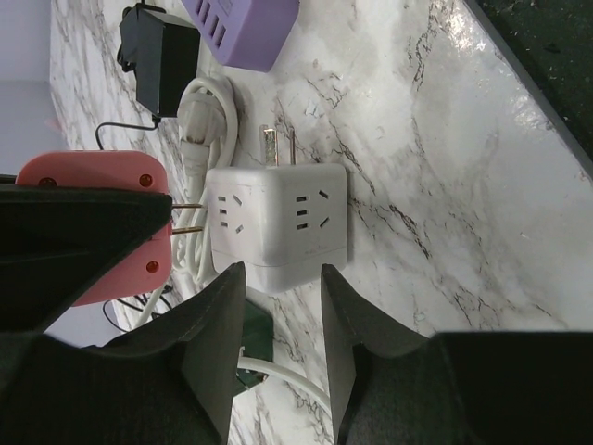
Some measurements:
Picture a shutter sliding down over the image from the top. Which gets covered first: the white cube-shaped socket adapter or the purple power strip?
the purple power strip
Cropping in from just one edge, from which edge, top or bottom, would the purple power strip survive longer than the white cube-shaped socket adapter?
bottom
